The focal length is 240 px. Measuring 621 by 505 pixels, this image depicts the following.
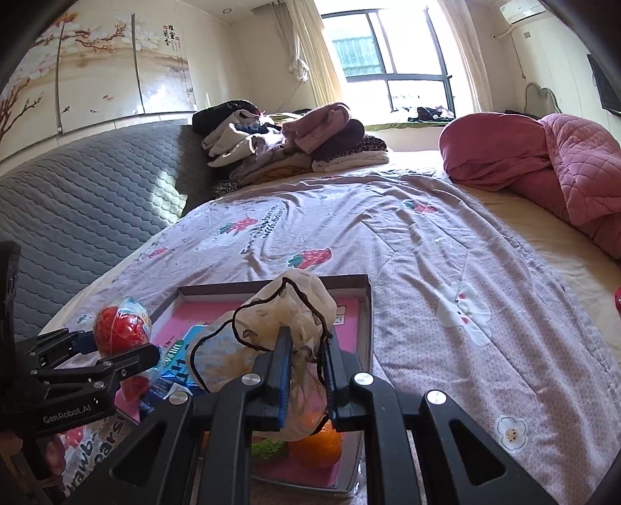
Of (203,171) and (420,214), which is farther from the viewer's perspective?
(203,171)

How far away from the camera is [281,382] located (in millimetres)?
75

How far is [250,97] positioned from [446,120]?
2.308 m

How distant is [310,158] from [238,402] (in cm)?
124.0

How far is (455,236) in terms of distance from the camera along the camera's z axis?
1.137 ft

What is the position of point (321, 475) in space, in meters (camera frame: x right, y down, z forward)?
(0.009, 0.138, 0.118)

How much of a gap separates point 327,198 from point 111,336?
597mm

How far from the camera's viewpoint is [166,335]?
0.296 meters

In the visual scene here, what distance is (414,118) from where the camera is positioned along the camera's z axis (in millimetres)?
2241

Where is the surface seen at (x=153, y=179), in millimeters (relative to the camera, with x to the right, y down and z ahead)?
(-736, -440, 894)

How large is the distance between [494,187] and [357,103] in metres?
2.893

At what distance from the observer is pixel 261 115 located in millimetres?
1248

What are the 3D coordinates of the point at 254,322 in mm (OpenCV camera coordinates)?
(-26, 25, 112)

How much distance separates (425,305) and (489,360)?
0.101m

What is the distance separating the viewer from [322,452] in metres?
0.112

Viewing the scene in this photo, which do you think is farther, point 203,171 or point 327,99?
point 327,99

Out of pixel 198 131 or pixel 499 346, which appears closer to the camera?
pixel 499 346

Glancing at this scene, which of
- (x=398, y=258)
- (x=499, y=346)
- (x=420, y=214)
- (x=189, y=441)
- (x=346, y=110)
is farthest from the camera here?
(x=346, y=110)

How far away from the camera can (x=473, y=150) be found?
0.501 m

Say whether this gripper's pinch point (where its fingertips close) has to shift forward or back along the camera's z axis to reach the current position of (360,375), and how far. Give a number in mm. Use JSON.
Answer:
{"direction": "back", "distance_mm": 52}

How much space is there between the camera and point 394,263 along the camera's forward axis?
1.075ft

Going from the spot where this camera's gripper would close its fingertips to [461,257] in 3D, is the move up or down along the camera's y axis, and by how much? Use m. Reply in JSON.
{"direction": "up", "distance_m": 0.058}

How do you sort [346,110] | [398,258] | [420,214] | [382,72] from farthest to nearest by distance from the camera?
[382,72], [346,110], [420,214], [398,258]

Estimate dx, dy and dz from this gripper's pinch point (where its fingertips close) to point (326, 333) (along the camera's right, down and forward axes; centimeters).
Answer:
(0.7, -0.9, -2.6)

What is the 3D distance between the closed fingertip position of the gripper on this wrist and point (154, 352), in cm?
11.9

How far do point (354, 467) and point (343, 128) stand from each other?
3.932ft

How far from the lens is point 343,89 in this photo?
1939mm
